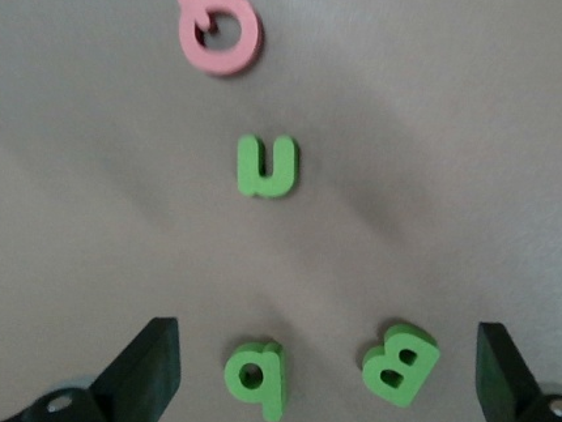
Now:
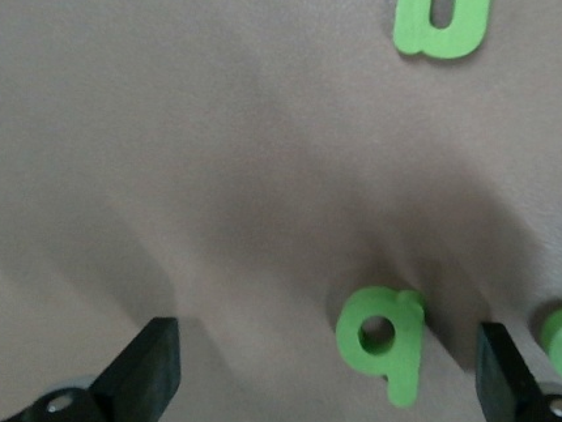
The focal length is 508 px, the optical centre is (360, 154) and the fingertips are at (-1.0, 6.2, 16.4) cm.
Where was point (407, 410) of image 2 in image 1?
out of view
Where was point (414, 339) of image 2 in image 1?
[276, 376]
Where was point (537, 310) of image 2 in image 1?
[358, 348]
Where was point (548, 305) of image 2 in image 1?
[365, 343]
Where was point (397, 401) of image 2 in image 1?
[269, 419]
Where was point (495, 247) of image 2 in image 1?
[325, 309]
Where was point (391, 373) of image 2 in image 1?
[263, 400]
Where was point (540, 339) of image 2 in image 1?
[361, 367]
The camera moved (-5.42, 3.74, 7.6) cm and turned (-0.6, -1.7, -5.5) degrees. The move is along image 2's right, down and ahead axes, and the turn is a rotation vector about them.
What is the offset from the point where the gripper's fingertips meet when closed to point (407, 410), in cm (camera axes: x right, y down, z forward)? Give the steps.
Match in image 1: out of view, so can't triangulate
Depth ~ 15.4 cm
Right of the camera = (x - centre x) * depth / focal length = (407 - 360) * 15.4 / 508 = 1.4 cm
Down from the camera = (y - centre y) * depth / focal length = (410 - 154) * 15.4 / 508 = 7.8 cm
From the fingertips = (right, down, depth) - fingertips = (1.4, 7.8, 15.4) - (-1.0, 6.2, 16.4) = (2.4, 1.6, -1.0) cm
Between the fingers? maybe
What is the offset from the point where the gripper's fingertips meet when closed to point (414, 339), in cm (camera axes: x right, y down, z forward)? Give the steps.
Match in image 1: (276, 376)
Lens distortion: small
With the camera's turn undone = (276, 376) rotated by (0.6, 1.7, 5.5) degrees = (271, 360)
Shift in x = 271 - 414 = -143 px
Pixels from centre = 271 - 360 = -89 px
Depth = (focal length * move right - pixels from centre * move ahead) / shift = (508 * (-5.42) - (-89) * 7.6) / (-143) = (-2753.36 - (-676.4)) / (-143) = -2076.96 / (-143) = 14.5 cm
Right of the camera = (x - centre x) * depth / focal length = (414 - 360) * 14.5 / 508 = 1.5 cm
Down from the camera = (y - centre y) * depth / focal length = (339 - 154) * 14.5 / 508 = 5.3 cm
From the fingertips = (right, down, depth) - fingertips = (1.5, 5.3, 14.5) - (-1.0, 6.2, 16.4) = (2.5, -0.9, -1.9) cm
Between the fingers? maybe
